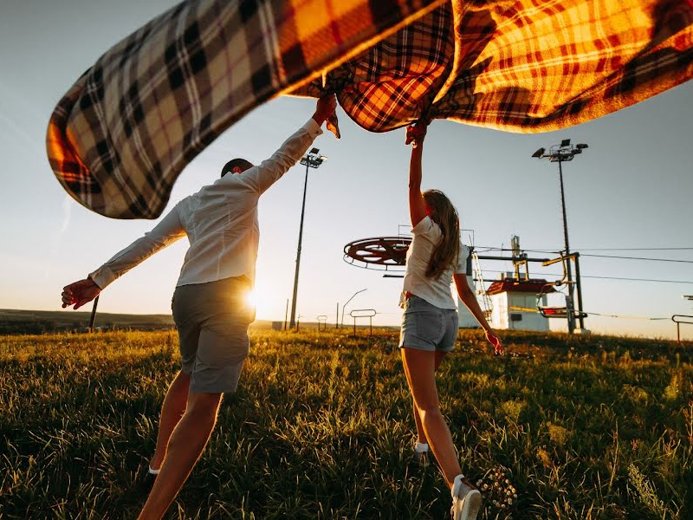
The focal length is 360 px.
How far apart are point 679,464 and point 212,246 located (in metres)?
3.99

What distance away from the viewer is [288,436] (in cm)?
323

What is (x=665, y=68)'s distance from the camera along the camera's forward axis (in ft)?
3.17

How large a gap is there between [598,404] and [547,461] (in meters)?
2.28

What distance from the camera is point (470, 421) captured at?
3698 millimetres

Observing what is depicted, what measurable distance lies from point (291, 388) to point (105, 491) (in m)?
2.42

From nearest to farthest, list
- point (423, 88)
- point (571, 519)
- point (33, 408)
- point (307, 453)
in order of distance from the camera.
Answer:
point (423, 88)
point (571, 519)
point (307, 453)
point (33, 408)

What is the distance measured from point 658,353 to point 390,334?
28.2 ft

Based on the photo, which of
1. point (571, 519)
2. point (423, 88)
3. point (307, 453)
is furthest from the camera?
point (307, 453)

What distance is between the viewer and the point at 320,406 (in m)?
4.12

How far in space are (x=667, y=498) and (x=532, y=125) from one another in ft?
9.52

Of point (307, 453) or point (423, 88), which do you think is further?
point (307, 453)

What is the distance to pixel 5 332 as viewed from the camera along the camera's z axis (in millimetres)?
28780

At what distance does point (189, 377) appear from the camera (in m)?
2.55

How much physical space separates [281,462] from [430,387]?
54.2 inches

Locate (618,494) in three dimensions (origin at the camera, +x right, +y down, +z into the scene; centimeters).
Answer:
(192, 165, 241)

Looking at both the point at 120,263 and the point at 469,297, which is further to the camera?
the point at 469,297

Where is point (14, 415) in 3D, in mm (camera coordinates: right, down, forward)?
(-3290, 1549, 3714)

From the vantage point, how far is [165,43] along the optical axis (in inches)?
27.7

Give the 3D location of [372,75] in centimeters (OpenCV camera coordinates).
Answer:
(10, -64, 124)

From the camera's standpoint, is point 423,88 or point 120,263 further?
point 120,263

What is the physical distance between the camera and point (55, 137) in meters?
0.87

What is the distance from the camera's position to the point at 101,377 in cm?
540
